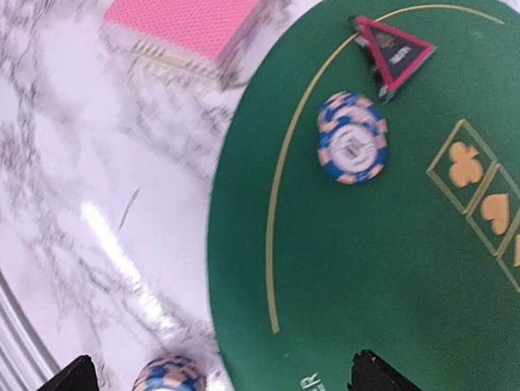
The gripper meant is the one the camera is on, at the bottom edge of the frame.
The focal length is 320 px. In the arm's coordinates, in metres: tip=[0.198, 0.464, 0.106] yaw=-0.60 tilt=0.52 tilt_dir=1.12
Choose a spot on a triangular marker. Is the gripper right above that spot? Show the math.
Triangular marker: at (397, 52)
Going straight down, the gripper lands at: (237, 311)
Gap right in the picture: about 0.114 m
Gap up in the picture: about 0.166 m
Picture right, in the arm's axes = (cos(yaw), sin(yaw)) = (cos(-0.60), sin(-0.60)) = (0.825, -0.565)
Picture up, in the arm's axes = (-sin(yaw), cos(yaw)) = (0.565, 0.825)
Move = gap right * picture right + gap up * picture up = 0.114 * (0.825, -0.565) + 0.166 * (0.565, 0.825) = (0.188, 0.073) m
Target = tip + move = (0.198, 0.464) + (0.188, 0.073) = (0.386, 0.537) m
Distance to move = sqrt(0.188^2 + 0.073^2) = 0.202 m
Lined up (within 0.02 m)? 0.202 >= 0.02, so no
